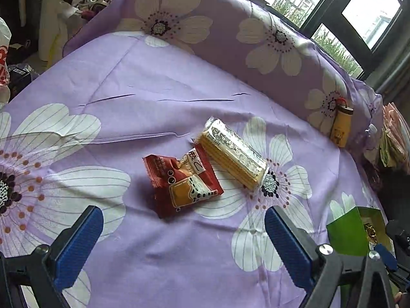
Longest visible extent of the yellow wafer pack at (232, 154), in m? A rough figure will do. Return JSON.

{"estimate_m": 0.11}

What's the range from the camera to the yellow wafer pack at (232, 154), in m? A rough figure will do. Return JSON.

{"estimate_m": 0.25}

